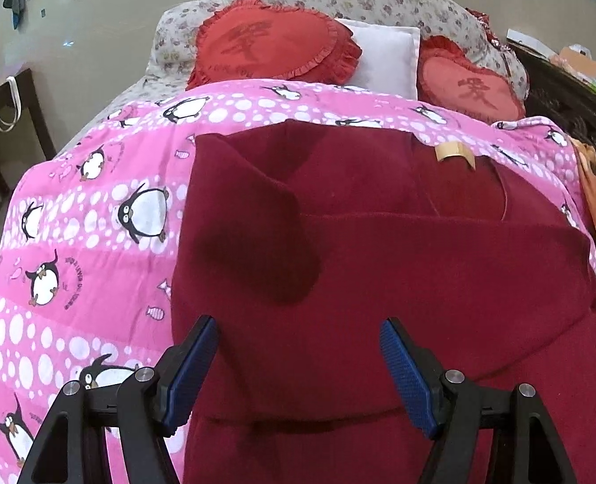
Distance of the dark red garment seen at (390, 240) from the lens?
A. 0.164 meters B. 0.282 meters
A
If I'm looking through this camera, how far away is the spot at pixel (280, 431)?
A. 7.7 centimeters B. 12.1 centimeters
B
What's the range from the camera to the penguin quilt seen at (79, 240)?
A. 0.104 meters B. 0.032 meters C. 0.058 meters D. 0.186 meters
D
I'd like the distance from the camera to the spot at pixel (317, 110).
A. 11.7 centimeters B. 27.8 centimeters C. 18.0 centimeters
B
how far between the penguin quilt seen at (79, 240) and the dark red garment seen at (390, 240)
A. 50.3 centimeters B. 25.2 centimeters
B
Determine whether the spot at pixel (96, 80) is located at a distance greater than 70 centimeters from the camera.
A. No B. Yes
B
